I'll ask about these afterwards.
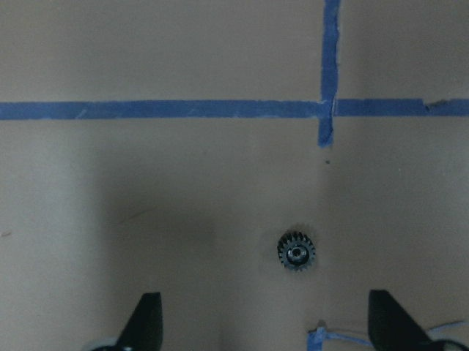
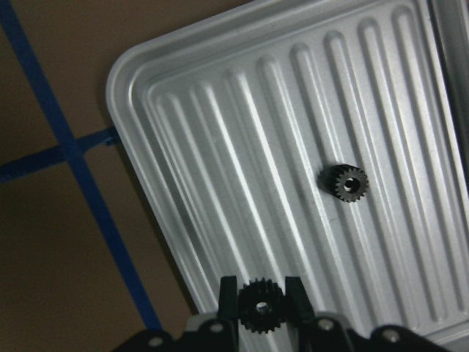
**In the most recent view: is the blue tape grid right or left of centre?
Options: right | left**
left

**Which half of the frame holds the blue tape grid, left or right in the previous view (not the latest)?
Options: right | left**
right

